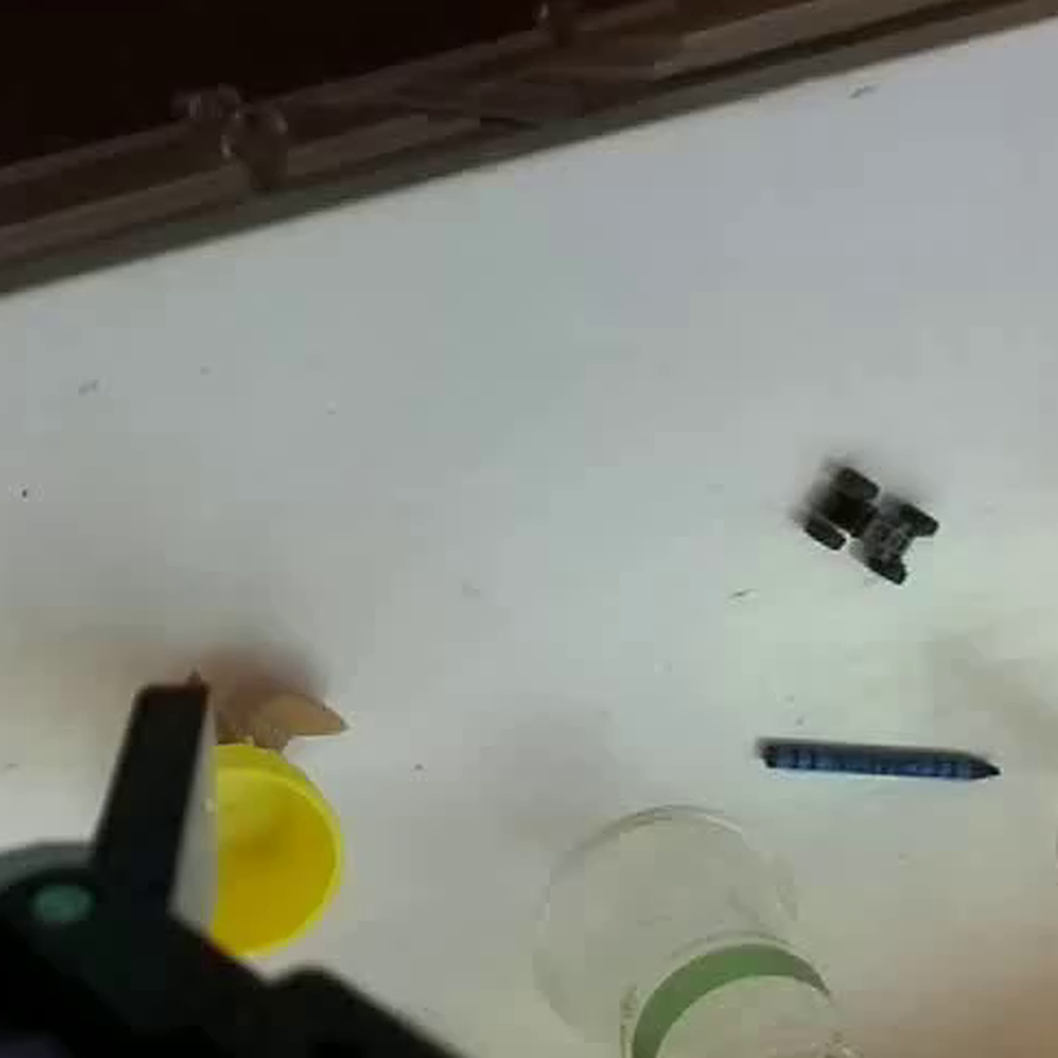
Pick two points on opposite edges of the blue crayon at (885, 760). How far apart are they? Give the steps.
Real size ≈ 8.3 cm
Edge pixels: (759, 752), (994, 768)
Apparent size = sqrt((994 - 759)^2 + (768 - 752)^2) = 236 px
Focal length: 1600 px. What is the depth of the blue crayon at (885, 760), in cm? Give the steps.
Distance from the camera = focal length * real size / apparent size = 1600 * 8.3 / 236 = 56.3 cm
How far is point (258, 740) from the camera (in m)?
0.487
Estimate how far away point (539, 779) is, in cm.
52.7
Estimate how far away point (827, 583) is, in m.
0.520
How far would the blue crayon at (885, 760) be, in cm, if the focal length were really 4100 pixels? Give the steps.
Distance from the camera = focal length * real size / apparent size = 4100 * 8.3 / 236 = 144.2 cm
